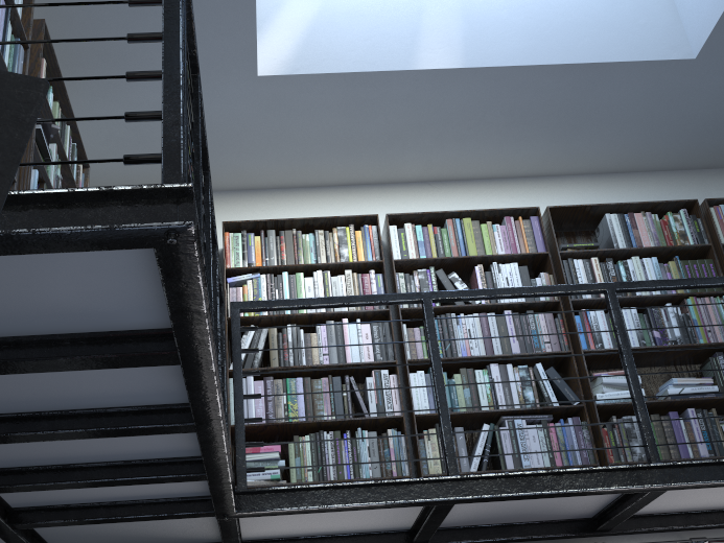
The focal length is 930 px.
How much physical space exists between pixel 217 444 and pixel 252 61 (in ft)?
7.29

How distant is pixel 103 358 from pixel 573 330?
3222 mm

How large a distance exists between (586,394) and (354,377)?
1168 millimetres

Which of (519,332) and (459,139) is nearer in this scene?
(519,332)

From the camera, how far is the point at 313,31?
468 centimetres

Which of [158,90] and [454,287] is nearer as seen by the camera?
[158,90]

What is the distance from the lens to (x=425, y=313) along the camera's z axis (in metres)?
4.12

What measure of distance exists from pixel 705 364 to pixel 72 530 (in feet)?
10.6

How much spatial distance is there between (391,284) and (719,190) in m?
2.16

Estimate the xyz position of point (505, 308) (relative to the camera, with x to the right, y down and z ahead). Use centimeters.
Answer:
(75, 19, 495)

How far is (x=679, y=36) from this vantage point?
485 cm

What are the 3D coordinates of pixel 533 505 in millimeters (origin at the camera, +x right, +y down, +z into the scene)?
(769, 1057, 4302)

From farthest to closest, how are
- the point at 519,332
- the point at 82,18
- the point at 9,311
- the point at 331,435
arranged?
the point at 519,332 → the point at 331,435 → the point at 82,18 → the point at 9,311

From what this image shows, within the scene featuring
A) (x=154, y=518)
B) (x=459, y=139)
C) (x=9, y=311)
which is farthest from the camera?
(x=459, y=139)

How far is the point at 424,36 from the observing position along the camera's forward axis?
4.72m

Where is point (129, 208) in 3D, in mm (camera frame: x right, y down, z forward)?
(-434, -118, 1698)

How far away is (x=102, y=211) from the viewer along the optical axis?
5.55ft

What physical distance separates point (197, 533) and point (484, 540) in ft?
4.48

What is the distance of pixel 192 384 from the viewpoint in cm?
236

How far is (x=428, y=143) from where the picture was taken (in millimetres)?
5203

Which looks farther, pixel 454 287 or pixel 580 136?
pixel 580 136

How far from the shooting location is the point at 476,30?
4.76 m

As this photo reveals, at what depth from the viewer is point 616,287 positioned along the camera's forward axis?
4.26 m
